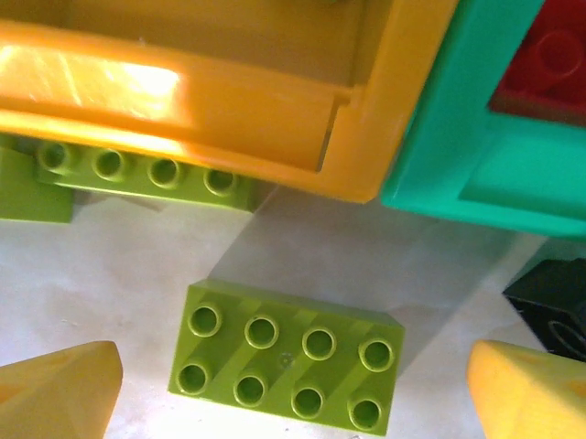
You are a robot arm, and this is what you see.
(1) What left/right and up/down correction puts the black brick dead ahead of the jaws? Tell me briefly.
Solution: That's 7.0 cm to the right and 1.0 cm up.
